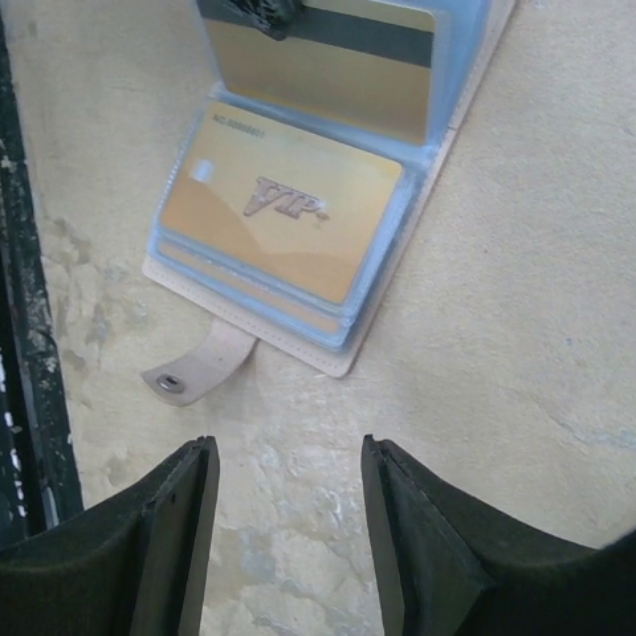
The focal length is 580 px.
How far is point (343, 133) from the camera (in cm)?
21.3
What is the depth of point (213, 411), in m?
0.250
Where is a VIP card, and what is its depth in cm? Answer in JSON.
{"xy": [284, 219], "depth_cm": 21.7}
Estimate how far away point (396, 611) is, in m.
0.105
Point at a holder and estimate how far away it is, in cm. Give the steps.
Pixel: (384, 266)
Endpoints: (174, 168), (419, 216)
Size in the image = √((419 - 174)² + (216 - 168)²) = 250 px
Physical size ≈ 10.0 cm
Distance = focal length × physical size / size in the image = 580 × 10.0 / 250 = 23.2 cm
